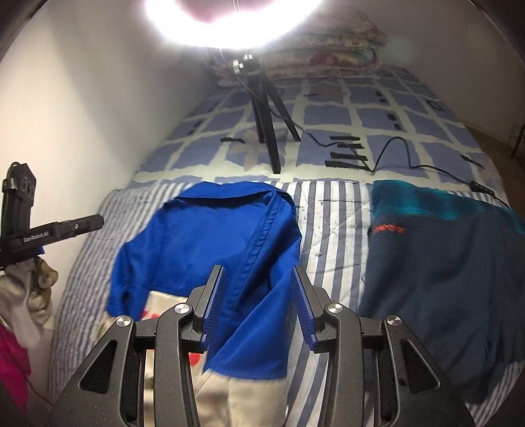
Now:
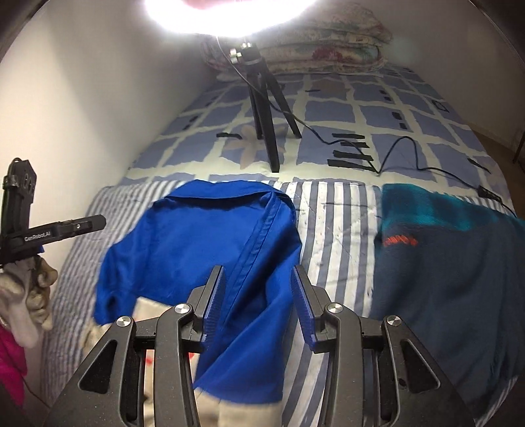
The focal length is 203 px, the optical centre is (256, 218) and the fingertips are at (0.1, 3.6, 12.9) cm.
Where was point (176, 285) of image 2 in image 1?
[187, 278]
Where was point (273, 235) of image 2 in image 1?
[275, 230]
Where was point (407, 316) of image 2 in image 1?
[396, 298]
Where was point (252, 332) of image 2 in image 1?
[257, 316]
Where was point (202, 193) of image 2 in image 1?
[209, 194]
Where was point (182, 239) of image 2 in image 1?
[192, 236]
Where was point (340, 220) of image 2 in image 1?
[336, 215]
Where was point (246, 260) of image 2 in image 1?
[252, 251]
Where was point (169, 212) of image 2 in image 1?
[178, 211]
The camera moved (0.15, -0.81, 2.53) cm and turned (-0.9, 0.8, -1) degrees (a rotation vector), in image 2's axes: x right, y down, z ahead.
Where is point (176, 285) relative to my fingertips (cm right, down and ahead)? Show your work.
In image 1: (187, 278)
Lens distortion: too large to triangulate
Depth ~ 21.8 cm
Right of the camera ~ -9.5 cm
Down from the camera ~ 8.0 cm
Offset = (right, down, depth) - fingertips = (-9.5, 8.0, 21.8) - (0.1, 3.6, 12.9) = (-9.6, 4.4, 8.9) cm
Between the fingers? no
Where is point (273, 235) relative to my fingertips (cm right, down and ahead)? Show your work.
In image 1: (275, 230)
Lens distortion: small
Without the rotation = (275, 230) rotated by (0.9, -0.8, 1) degrees = (272, 227)
Disparity in y = 227 - 235 = -8 px, too small to triangulate
Depth ~ 19.8 cm
Right of the camera = (x - centre x) * depth / focal length = (273 - 256) * 19.8 / 203 = 1.7 cm
Down from the camera = (y - centre y) * depth / focal length = (235 - 218) * 19.8 / 203 = 1.7 cm
Offset = (right, down, depth) - fingertips = (1.7, 1.7, 19.8) - (0.1, 3.6, 12.9) = (1.6, -1.9, 6.9) cm
Between the fingers? no
